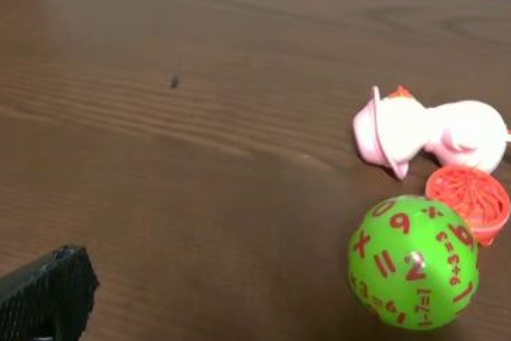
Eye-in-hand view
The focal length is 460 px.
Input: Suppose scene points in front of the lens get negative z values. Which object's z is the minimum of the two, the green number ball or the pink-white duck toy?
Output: the pink-white duck toy
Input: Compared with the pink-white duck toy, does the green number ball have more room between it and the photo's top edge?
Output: yes
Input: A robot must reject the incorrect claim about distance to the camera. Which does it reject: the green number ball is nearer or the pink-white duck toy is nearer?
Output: the pink-white duck toy is nearer
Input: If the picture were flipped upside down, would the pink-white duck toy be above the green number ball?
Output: no
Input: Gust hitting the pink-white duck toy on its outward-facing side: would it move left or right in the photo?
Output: left
